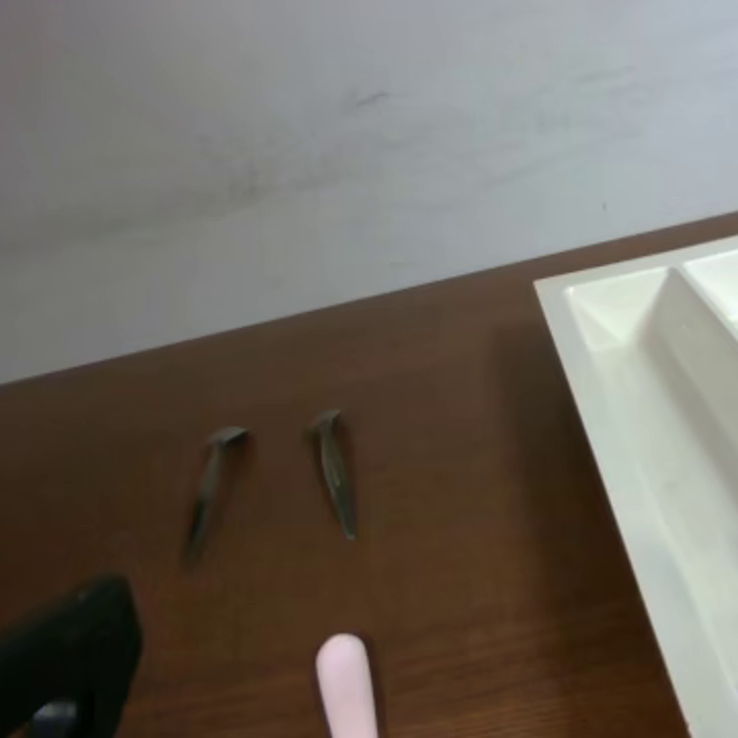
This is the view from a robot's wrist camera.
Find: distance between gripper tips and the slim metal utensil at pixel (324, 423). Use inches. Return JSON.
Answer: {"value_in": 14.6}
